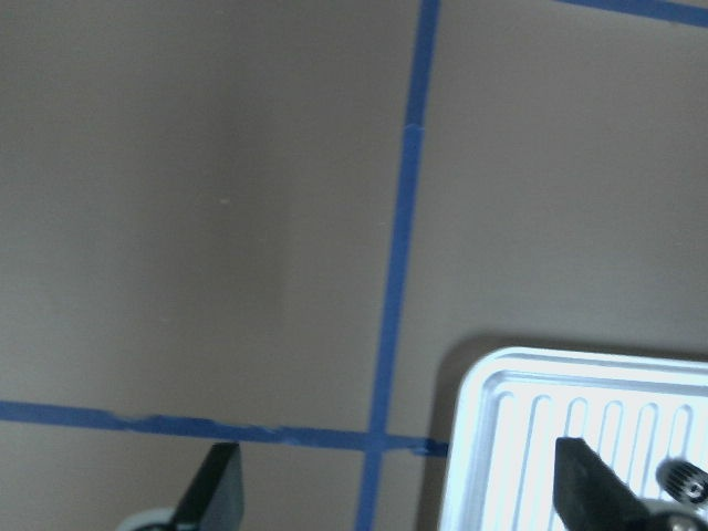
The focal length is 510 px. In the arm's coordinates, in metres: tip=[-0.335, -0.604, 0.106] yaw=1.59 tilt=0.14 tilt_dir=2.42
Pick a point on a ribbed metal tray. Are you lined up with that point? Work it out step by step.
Ribbed metal tray: at (637, 409)
Spot straight below the gripper: (362, 379)
Offset right in the image ≈ 0.150 m
Offset up in the image ≈ -0.023 m
Image right, in the arm's axes = (cos(yaw), sin(yaw)) = (cos(1.59), sin(1.59)) = (-0.019, 1.000)
Image up, in the arm's axes = (-sin(yaw), cos(yaw)) = (-1.000, -0.019)
Move = offset right · image right + offset up · image up = 0.150 · (-0.019, 1.000) + (-0.023) · (-1.000, -0.019) = (0.020, 0.150) m
New position = tip + move = (-0.335, -0.604) + (0.020, 0.150) = (-0.315, -0.454) m
Distance to move = √(0.020² + 0.150²) = 0.151 m
Lined up (within 0.02 m)? 0.151 ≥ 0.02, so no
